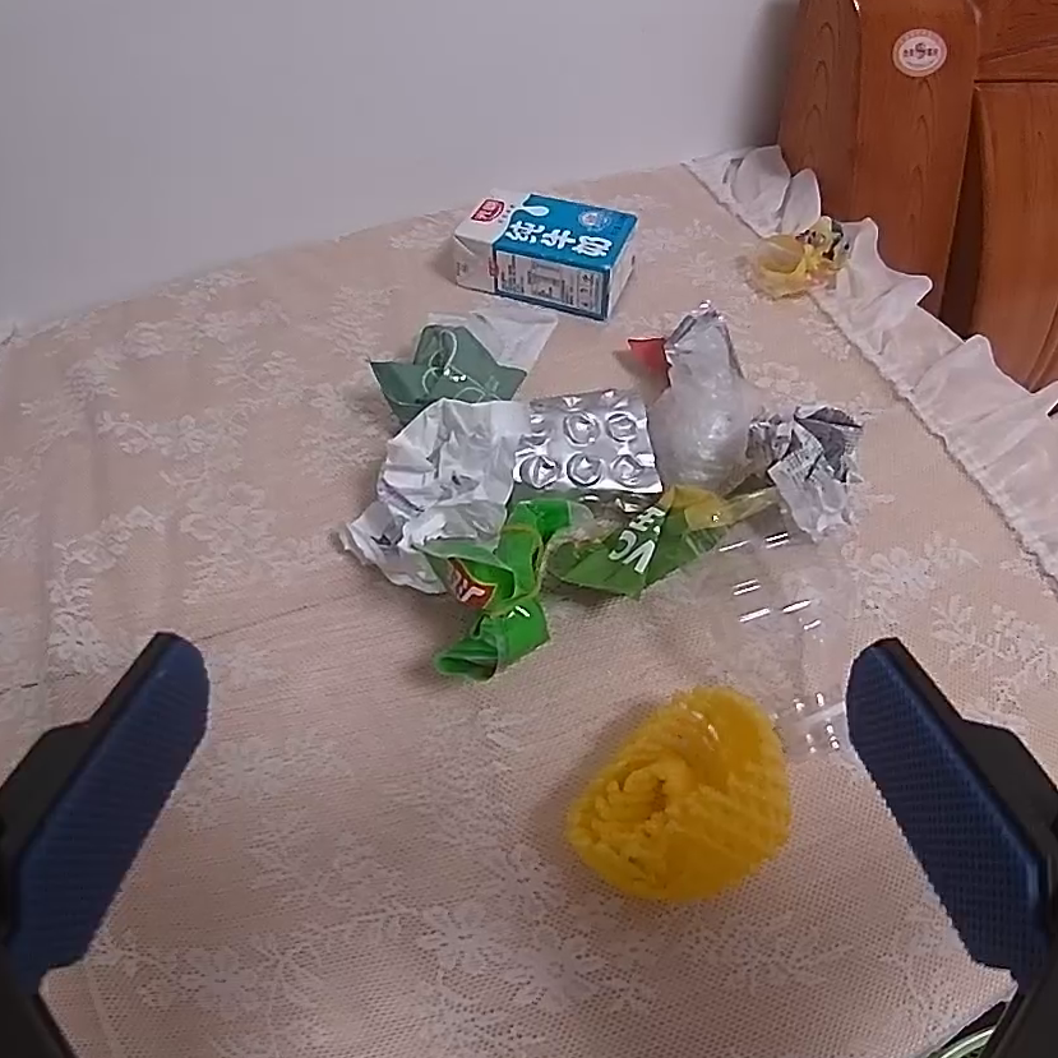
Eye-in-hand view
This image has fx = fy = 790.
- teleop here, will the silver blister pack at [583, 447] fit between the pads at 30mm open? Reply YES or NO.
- NO.
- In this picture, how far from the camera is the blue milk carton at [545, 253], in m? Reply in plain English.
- From the lens, the blue milk carton at [545, 253] is about 0.466m away.
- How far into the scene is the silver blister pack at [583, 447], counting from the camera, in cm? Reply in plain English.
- Seen from the camera, the silver blister pack at [583, 447] lies at a depth of 37.9cm.
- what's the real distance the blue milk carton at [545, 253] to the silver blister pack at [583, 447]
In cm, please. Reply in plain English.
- The estimated distance from the silver blister pack at [583, 447] to the blue milk carton at [545, 253] is 14.6cm.
